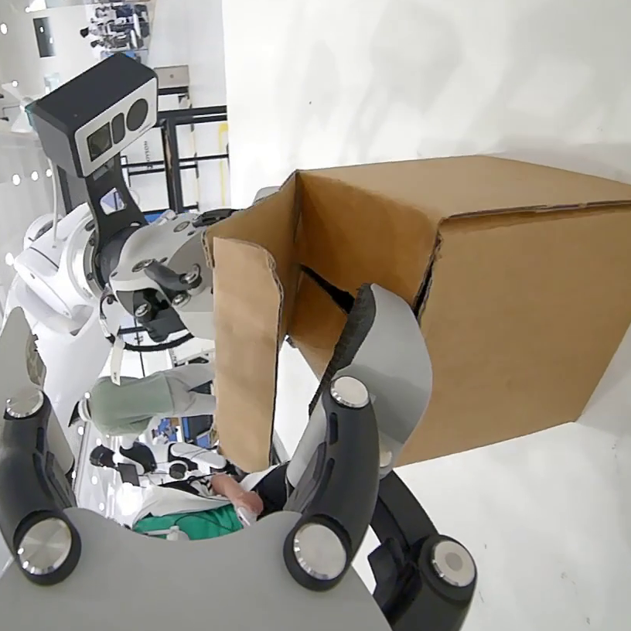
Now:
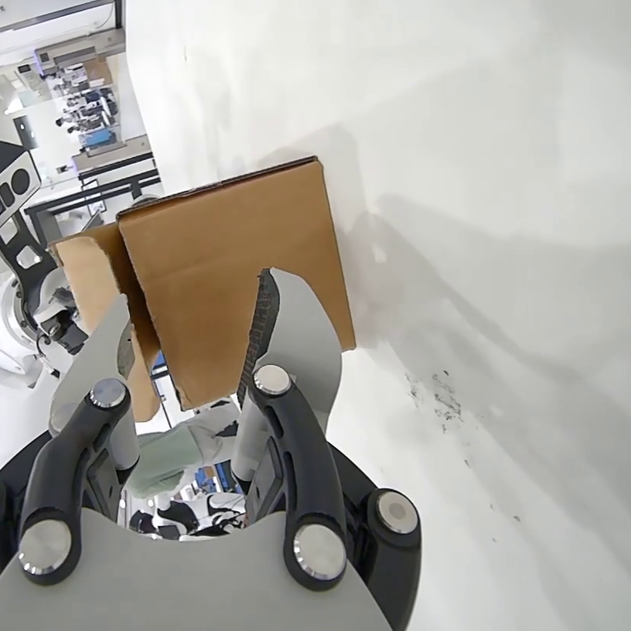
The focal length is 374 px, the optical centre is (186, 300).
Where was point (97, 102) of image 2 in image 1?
[127, 19]
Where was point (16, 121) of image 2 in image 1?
[36, 21]
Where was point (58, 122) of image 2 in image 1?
[82, 32]
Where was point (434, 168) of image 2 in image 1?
out of view
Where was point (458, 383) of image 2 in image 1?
out of view
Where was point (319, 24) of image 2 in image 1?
out of view
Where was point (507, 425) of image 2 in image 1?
out of view
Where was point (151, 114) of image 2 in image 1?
[245, 49]
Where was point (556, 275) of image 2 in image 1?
out of view
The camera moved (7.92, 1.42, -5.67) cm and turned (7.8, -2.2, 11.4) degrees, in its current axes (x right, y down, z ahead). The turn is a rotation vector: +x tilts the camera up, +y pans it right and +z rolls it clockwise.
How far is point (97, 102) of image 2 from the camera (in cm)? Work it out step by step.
In image 1: (127, 19)
Lens distortion: too large to triangulate
Depth ≈ 491.1 cm
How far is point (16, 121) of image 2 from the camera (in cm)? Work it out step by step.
In image 1: (36, 21)
Lens distortion: too large to triangulate
Depth ≈ 533.5 cm
